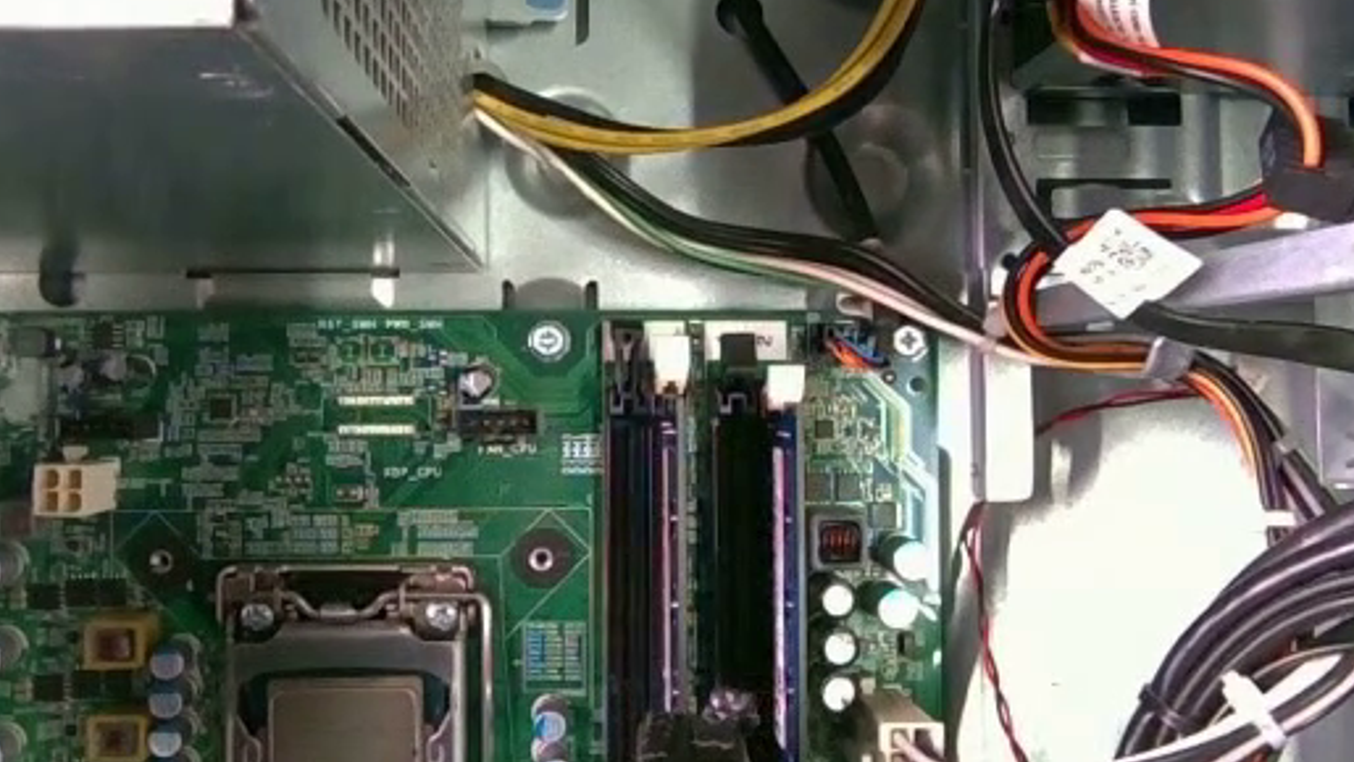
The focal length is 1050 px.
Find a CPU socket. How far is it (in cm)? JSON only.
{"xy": [353, 705], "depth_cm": 20.0}
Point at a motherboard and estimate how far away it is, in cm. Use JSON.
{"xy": [190, 610], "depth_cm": 20.5}
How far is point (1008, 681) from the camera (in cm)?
22.3
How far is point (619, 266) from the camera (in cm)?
22.0
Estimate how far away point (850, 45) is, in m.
0.224
